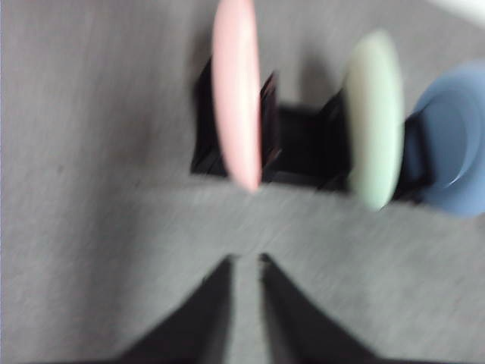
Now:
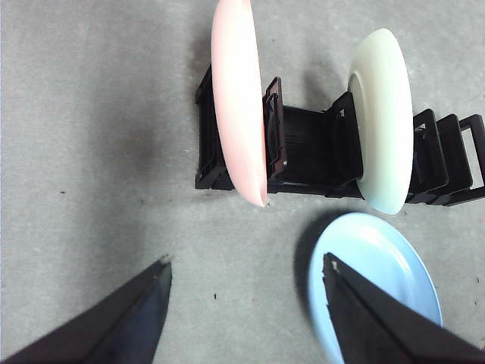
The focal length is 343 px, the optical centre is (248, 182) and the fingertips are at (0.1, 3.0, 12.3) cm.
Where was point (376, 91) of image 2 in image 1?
[368, 92]
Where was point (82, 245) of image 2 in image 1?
[77, 220]
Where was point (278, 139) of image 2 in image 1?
[273, 130]
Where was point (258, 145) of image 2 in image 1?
[253, 134]
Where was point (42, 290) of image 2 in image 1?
[36, 260]
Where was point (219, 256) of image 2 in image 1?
[211, 240]
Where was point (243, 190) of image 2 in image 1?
[237, 176]
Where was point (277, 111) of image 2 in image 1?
[274, 104]
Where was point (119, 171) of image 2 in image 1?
[116, 153]
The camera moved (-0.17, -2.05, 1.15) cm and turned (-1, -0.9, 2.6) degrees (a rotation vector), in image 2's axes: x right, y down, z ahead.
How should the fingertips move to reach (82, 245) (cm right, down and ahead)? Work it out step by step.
Match in image 1: (77, 220)
Lens distortion: small
With the camera's turn undone = (77, 220) rotated by (1, 0.9, -2.6) degrees = (86, 221)
Parallax in y = 221 - 245 = -24 px
Pixels from centre = 221 - 182 = 39 px
Depth = (focal length * move down - pixels from centre * move ahead) / parallax = (343 * (-2.05) - 39 * 1.15) / (-24) = (-703.15 - 44.85) / (-24) = -748 / (-24) = 31.2 cm
Right of the camera = (x - centre x) * depth / focal length = (82 - 248) * 31.2 / 343 = -15.1 cm
Down from the camera = (y - centre y) * depth / focal length = (245 - 182) * 31.2 / 343 = 5.7 cm
From the fingertips = (right, down, depth) - fingertips = (-15.1, 5.7, 31.2) - (0.1, 3.0, 12.3) = (-15.2, 2.7, 18.9) cm
Between the fingers? no
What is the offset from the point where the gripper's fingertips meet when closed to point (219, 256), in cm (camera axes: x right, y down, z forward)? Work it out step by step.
Match in image 1: (211, 240)
Lens distortion: small
With the camera's turn undone = (211, 240) rotated by (1, 0.9, -2.6) degrees = (219, 235)
Parallax in y = 235 - 256 = -21 px
Pixels from centre = 235 - 182 = 53 px
Depth = (focal length * move down - pixels from centre * move ahead) / parallax = (343 * (-2.05) - 53 * 1.15) / (-21) = (-703.15 - 60.95) / (-21) = -764.1 / (-21) = 36.4 cm
Right of the camera = (x - centre x) * depth / focal length = (219 - 248) * 36.4 / 343 = -3.1 cm
Down from the camera = (y - centre y) * depth / focal length = (256 - 182) * 36.4 / 343 = 7.9 cm
From the fingertips = (right, down, depth) - fingertips = (-3.1, 7.9, 36.4) - (0.1, 3.0, 12.3) = (-3.2, 4.9, 24.1) cm
Between the fingers? no
